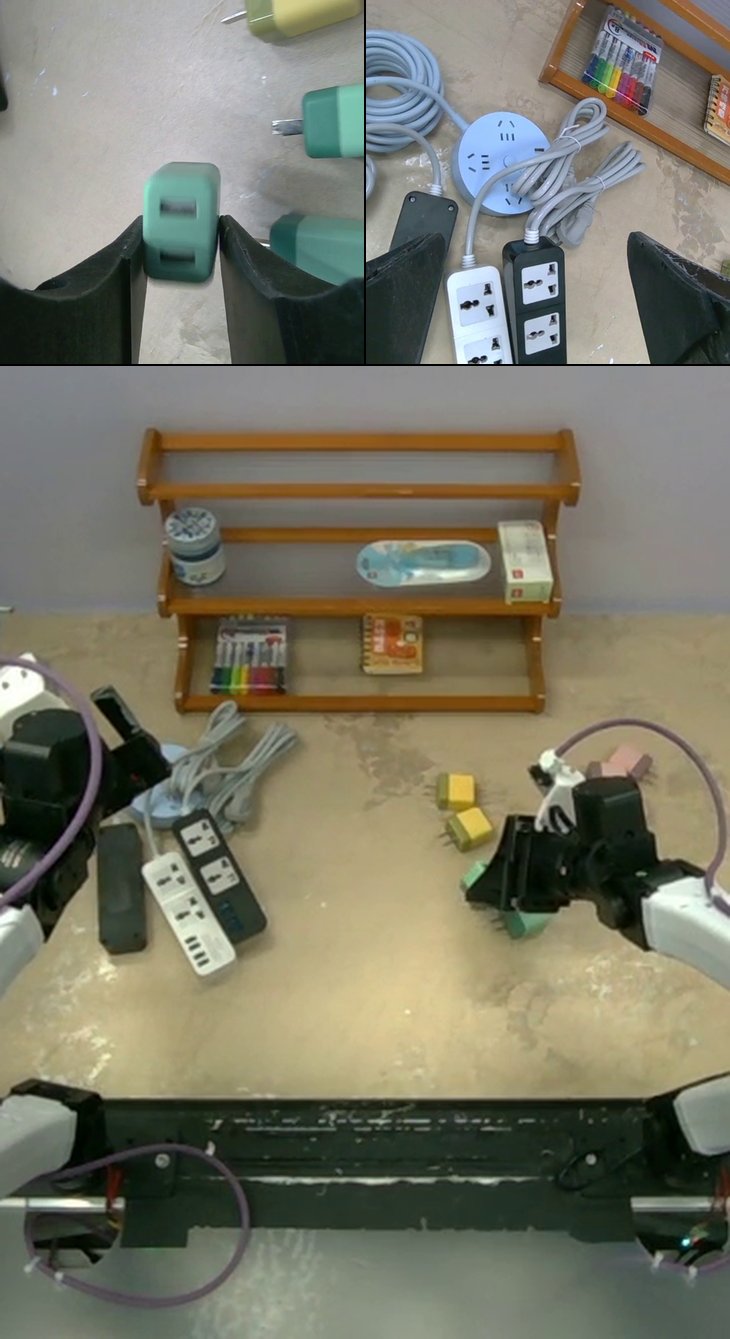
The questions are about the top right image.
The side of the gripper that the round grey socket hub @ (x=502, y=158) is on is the left.
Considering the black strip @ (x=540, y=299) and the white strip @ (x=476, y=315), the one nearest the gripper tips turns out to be the black strip.
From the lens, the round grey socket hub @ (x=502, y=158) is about 334mm away.
